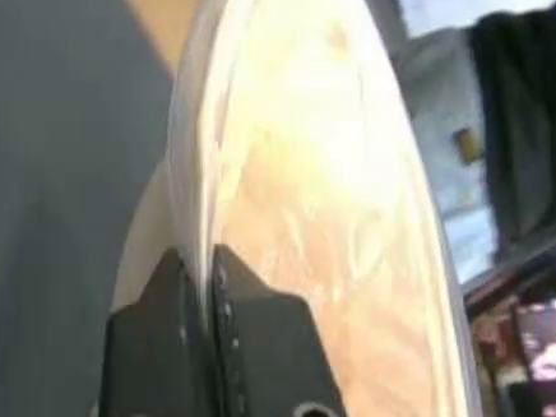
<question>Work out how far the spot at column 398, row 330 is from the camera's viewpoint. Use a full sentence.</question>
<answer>The photo places the spot at column 398, row 330 at a depth of 232mm.</answer>
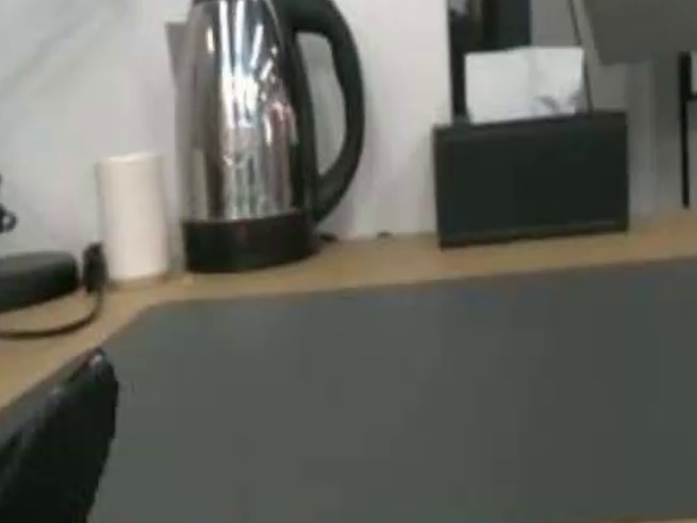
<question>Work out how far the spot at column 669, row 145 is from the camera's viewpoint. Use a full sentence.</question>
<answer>The photo places the spot at column 669, row 145 at a depth of 2926mm.</answer>
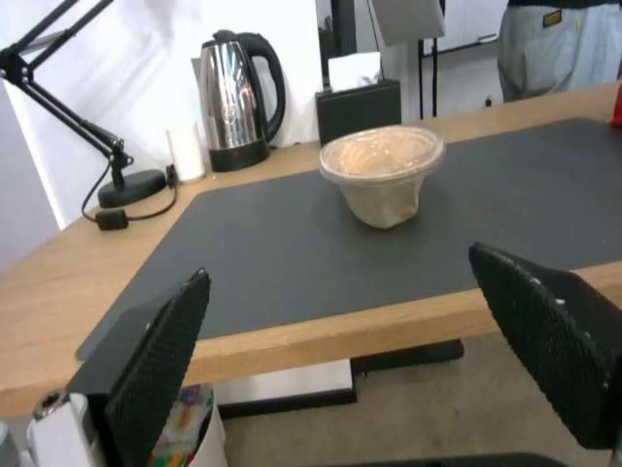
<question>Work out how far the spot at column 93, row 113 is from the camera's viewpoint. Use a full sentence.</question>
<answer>The photo places the spot at column 93, row 113 at a depth of 879mm.</answer>
